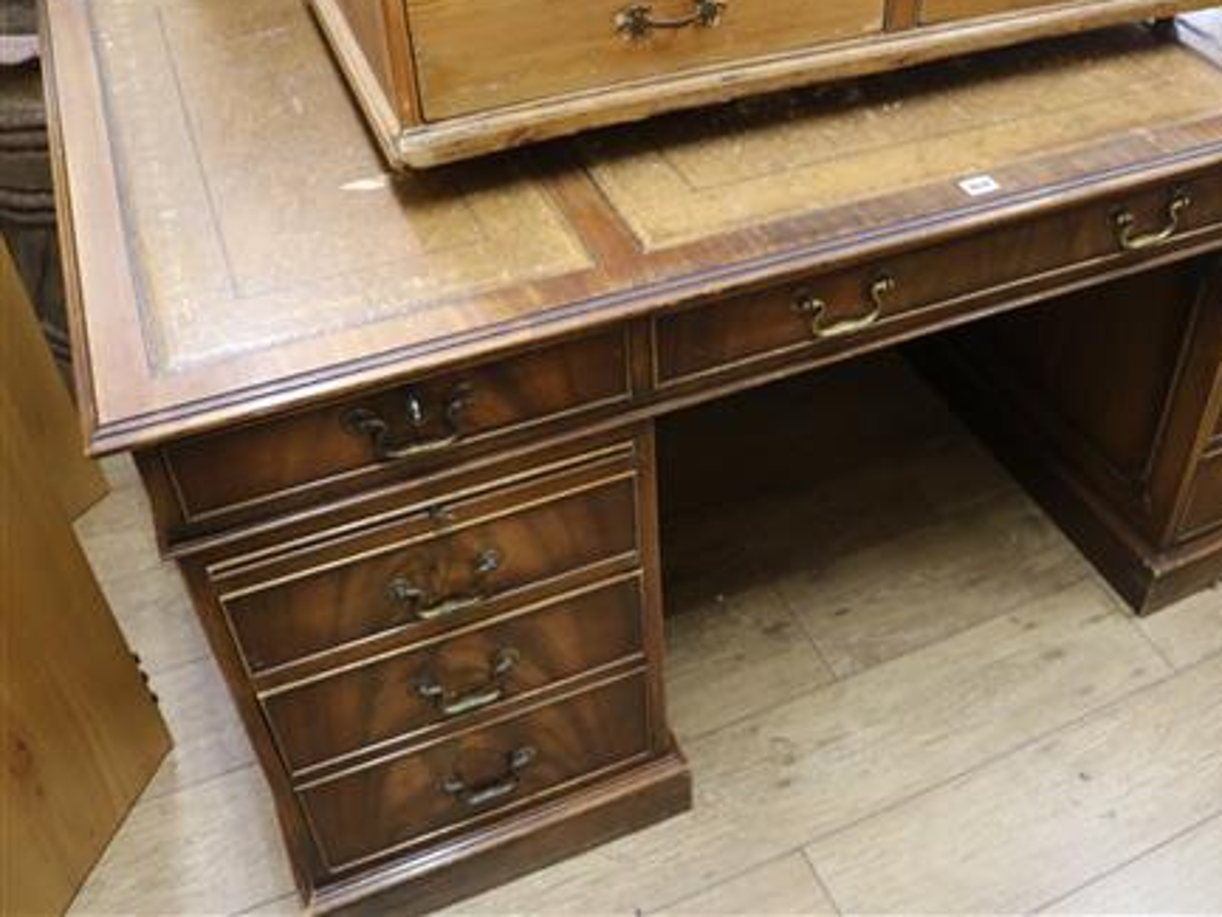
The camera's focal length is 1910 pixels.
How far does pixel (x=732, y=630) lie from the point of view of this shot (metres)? 2.34
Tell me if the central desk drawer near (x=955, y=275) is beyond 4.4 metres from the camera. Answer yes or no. No.
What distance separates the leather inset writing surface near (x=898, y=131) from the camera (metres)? 1.83
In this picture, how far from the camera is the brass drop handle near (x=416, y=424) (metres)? 1.62
